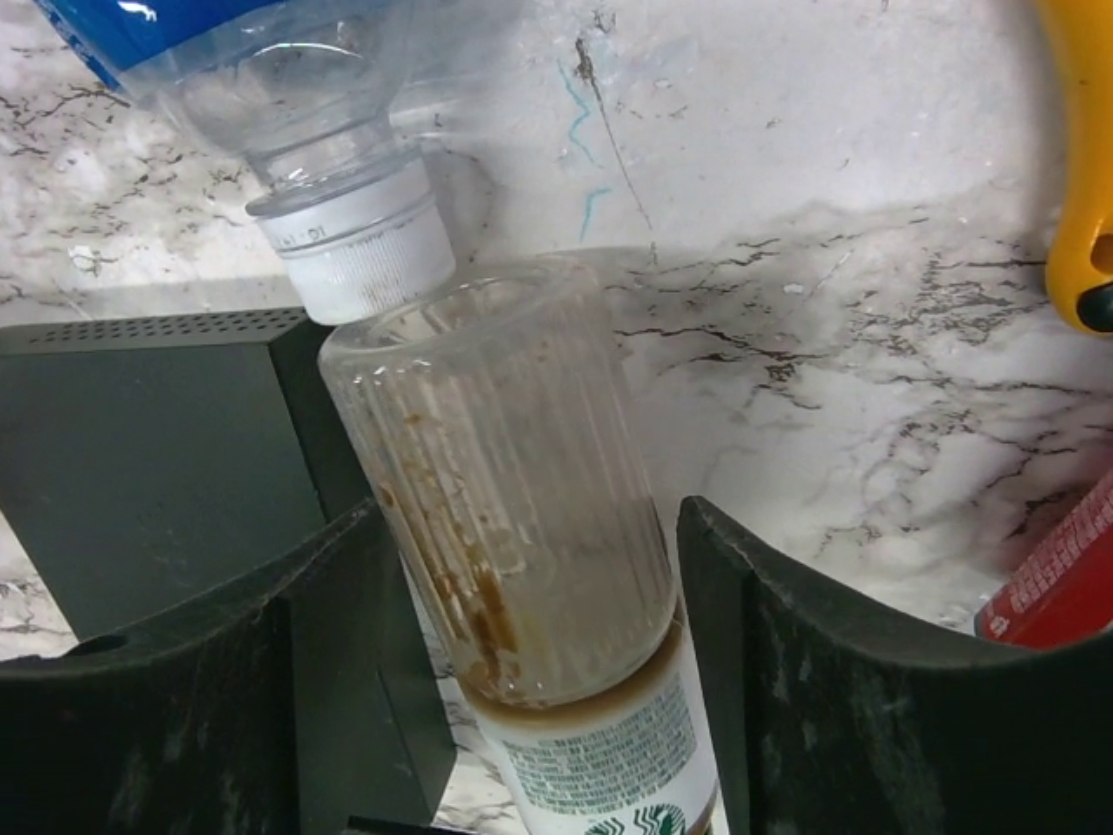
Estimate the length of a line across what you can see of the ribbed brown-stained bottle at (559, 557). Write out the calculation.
Physical size ~ 4.7 cm
Edge pixels: (422, 594), (659, 532)
Size in the image = sqrt((659 - 422)**2 + (594 - 532)**2) = 245 px
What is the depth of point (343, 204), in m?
0.111
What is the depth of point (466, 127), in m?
0.134
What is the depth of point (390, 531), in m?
0.142
